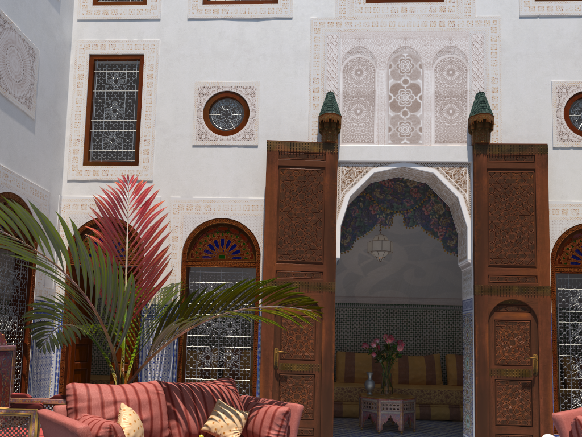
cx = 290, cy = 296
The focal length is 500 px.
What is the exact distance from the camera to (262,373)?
3844 millimetres

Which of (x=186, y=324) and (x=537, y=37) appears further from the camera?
(x=537, y=37)

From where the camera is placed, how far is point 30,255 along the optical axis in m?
2.78

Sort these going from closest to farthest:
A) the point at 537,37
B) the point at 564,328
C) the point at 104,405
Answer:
1. the point at 104,405
2. the point at 537,37
3. the point at 564,328

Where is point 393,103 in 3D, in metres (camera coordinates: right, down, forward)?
(0.84, -1.59, 4.09)

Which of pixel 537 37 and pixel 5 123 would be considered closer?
pixel 5 123

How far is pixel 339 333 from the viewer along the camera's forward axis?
625cm

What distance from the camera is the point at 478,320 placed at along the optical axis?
3.85 meters

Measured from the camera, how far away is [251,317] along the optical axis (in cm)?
294

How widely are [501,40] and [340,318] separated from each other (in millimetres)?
3404

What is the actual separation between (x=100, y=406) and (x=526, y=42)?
13.9ft

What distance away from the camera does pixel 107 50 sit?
425 cm

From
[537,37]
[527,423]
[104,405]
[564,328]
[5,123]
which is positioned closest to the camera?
[104,405]

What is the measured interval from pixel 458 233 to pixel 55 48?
3.63m

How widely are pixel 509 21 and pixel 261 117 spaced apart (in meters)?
2.20

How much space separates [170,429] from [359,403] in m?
2.51

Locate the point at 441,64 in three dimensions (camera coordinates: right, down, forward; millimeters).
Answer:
(1238, -1914, 4100)

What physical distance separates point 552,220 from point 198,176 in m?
2.88

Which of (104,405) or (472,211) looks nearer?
(104,405)

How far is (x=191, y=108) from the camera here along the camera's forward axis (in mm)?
4176

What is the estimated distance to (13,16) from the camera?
3.47 m

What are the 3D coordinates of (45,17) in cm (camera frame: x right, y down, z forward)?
(-191, -217, 386)

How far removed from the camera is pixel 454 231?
14.0 feet
